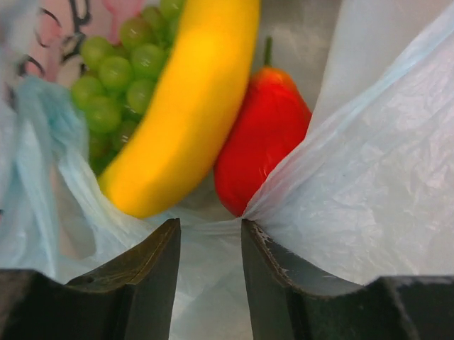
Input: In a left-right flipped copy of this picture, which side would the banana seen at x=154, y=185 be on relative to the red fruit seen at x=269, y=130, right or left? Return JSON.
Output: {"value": "right"}
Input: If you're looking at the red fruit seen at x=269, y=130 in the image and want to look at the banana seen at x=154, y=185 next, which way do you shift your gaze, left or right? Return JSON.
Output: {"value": "left"}
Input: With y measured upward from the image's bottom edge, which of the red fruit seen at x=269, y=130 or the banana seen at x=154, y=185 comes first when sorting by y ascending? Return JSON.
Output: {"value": "the banana"}
